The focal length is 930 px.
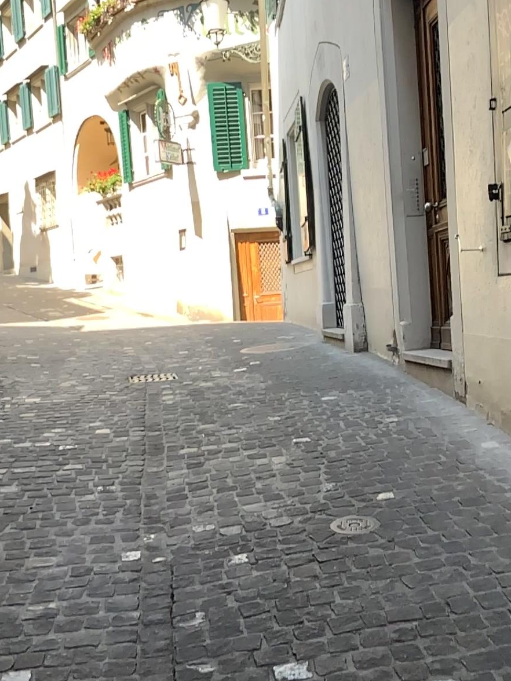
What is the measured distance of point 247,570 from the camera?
10.6ft

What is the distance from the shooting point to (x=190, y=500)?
4.02m

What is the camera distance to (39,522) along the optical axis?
3.88 m

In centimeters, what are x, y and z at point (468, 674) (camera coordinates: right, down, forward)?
(56, 88, 237)

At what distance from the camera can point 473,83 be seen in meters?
4.81

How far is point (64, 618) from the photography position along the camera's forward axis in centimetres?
296

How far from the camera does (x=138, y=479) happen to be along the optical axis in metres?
4.38

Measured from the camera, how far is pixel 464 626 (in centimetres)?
262

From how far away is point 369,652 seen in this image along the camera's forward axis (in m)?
2.55

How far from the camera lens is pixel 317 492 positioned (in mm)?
3967
